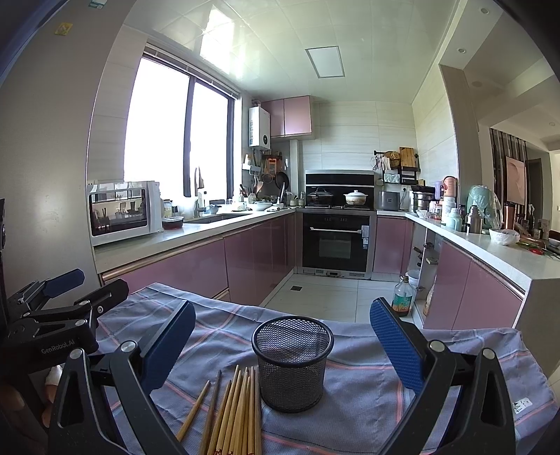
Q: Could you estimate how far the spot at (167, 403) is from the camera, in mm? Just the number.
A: 190
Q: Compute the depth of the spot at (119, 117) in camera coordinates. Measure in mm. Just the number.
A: 861
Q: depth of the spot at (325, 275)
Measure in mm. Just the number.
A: 2472
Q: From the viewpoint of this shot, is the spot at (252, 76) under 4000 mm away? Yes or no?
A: Yes
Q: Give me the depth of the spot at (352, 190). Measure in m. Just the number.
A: 2.512
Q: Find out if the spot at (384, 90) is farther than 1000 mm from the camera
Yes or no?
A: Yes
